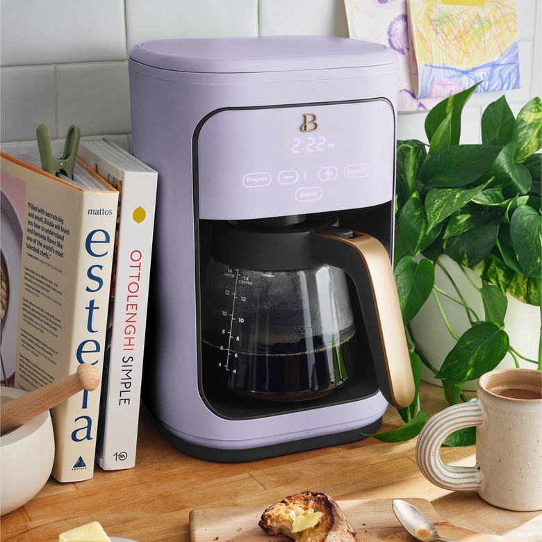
Prompt: In three-dimensional space, how far apart are the glass carafe at (298, 310) and the spot at pixel (231, 121), in m? Digits only.
Response: 0.194

Prompt: Measure the book with blue text at (62, 294) to the white planter pot at (459, 322), straight line. In m, please. Digits only.
Response: 0.425

Prompt: Compute the depth of the lavender coffee maker in camera coordinates. In m, please. Digits only.
Response: 1.058

Prompt: is the spot at pixel (244, 278) further away than 0.6 meters from cam
Return a boolean.
Response: true

Prompt: What's the camera depth reading for the ceramic speckled mug, in m? Digits only.
Response: 1.009

Prompt: How much distance lies between the lavender coffee maker at (268, 241) and the spot at pixel (384, 0), point to point, in m? Digits only.
Response: 0.400

Prompt: For this image, is the book with blue text at (62, 294) less than 2.2 meters away from the camera? Return a boolean.
Response: true

